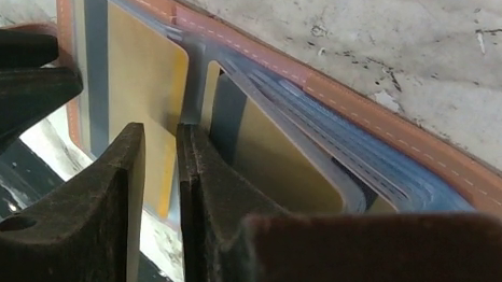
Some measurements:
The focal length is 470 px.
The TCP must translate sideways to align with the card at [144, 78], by 0.6 cm left.
